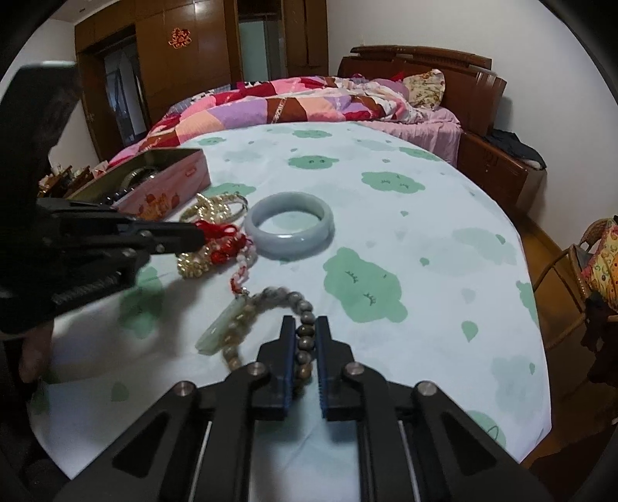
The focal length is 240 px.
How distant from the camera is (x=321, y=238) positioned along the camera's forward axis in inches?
6.88

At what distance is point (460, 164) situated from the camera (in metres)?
1.202

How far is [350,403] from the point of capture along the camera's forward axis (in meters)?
0.062

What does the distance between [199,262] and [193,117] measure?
3.251 ft

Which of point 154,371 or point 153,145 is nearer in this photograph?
point 154,371

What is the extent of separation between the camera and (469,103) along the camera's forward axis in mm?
1002

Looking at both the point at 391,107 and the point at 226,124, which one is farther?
the point at 391,107

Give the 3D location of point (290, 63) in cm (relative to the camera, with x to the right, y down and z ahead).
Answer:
(-15.6, -280.1, 242.1)

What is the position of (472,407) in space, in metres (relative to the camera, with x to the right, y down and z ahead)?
(0.087, 0.073, 0.080)

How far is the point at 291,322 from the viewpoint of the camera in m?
0.110

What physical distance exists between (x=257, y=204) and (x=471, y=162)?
1549 millimetres

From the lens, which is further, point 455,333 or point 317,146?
point 317,146

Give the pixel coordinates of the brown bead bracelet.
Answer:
(270, 305)

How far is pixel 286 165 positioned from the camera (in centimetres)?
28.7

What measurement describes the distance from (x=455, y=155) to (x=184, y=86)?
10.511 feet

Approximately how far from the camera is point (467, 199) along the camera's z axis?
0.683 ft

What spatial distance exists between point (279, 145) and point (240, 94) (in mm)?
1011

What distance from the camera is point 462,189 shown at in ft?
0.728
